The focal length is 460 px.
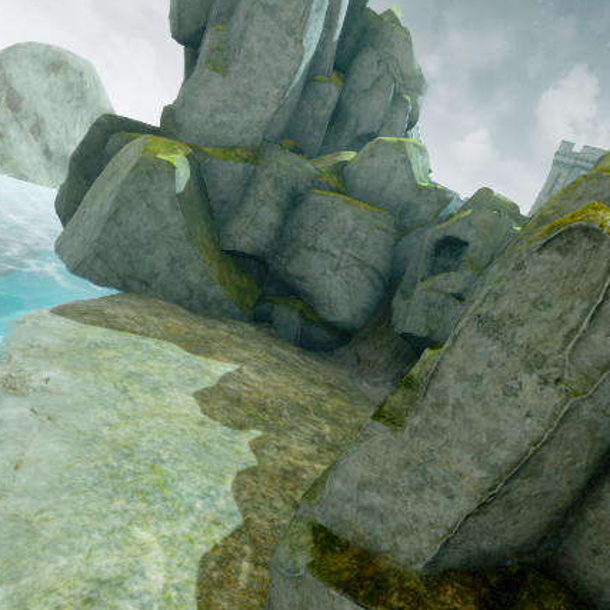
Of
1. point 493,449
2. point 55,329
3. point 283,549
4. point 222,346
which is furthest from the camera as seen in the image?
point 222,346

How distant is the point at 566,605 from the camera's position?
326 cm

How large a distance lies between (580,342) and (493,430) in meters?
0.85

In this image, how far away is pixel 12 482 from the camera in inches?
217

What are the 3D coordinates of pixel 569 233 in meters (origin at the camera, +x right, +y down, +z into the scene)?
(1.86, -0.48, 3.39)

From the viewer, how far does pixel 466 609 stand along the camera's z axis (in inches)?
125

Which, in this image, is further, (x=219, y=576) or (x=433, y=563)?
(x=219, y=576)

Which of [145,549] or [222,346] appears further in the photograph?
[222,346]

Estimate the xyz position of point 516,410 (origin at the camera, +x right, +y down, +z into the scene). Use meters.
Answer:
(1.52, 0.78, 3.28)

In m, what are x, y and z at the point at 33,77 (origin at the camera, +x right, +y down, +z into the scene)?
(-26.74, -21.88, 47.15)

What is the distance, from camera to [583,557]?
340 cm

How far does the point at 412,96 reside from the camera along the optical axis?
26.0 meters

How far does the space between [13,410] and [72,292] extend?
35.9 ft

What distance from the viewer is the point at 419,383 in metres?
4.15

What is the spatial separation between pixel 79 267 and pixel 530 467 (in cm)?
1726

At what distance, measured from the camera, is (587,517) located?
3.42 metres

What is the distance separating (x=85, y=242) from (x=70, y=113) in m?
40.0

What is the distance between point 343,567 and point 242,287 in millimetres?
16509

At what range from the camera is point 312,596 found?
141 inches

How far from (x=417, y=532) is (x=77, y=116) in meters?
57.4

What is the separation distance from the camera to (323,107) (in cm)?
2314

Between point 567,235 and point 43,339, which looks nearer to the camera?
point 567,235

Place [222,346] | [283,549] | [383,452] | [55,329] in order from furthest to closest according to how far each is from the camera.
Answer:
[222,346], [55,329], [283,549], [383,452]
